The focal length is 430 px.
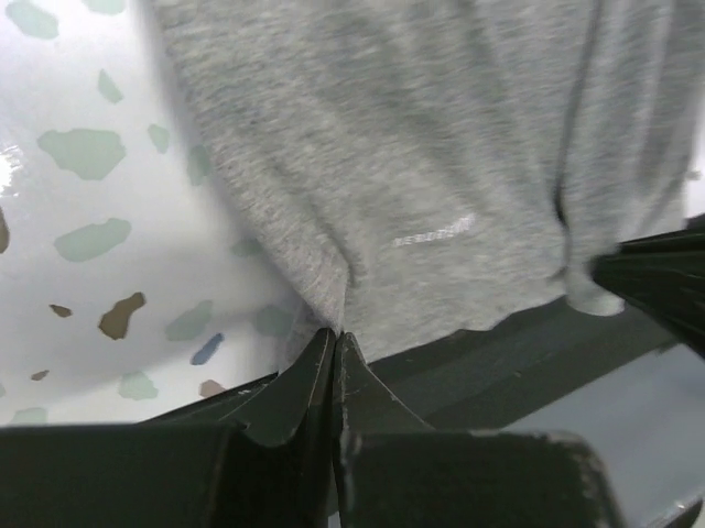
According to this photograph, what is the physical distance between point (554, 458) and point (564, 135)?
183 millimetres

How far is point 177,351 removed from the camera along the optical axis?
15.9cm

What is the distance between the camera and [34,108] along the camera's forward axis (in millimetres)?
109

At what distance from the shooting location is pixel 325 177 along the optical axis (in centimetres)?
14.5

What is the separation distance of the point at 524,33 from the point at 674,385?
1.315 ft

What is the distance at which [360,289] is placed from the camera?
6.75 inches

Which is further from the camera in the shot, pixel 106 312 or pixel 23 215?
pixel 106 312

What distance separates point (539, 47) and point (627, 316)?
0.22 metres

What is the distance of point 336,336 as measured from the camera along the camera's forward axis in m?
0.14

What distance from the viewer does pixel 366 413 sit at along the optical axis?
0.08 m

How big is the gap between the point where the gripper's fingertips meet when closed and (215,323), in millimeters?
48

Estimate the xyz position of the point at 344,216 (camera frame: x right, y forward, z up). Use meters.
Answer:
(-0.005, 0.154, 0.018)

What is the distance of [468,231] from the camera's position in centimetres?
17.8

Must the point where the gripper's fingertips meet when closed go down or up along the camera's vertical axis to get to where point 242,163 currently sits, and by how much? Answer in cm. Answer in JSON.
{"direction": "up", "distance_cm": 5.6}

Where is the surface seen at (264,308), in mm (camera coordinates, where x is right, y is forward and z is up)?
(-37, 167, -16)

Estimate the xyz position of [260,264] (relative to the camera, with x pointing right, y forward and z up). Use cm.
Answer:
(-3.6, 15.8, 0.1)

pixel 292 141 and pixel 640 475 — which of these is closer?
pixel 292 141

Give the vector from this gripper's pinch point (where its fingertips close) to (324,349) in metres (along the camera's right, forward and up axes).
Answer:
(-0.002, -0.028, 0.002)

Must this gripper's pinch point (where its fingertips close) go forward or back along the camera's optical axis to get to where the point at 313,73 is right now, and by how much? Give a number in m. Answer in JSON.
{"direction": "back", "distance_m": 0.019}

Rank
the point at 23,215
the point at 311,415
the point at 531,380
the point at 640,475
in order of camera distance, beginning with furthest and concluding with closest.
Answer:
1. the point at 640,475
2. the point at 531,380
3. the point at 23,215
4. the point at 311,415

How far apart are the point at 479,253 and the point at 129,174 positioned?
0.443 ft

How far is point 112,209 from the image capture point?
127mm

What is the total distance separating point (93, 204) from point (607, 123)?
0.20 metres

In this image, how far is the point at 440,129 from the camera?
15.2 cm

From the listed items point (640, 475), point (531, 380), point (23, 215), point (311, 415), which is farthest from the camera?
point (640, 475)

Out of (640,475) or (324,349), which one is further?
(640,475)

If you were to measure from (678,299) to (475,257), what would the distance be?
77mm
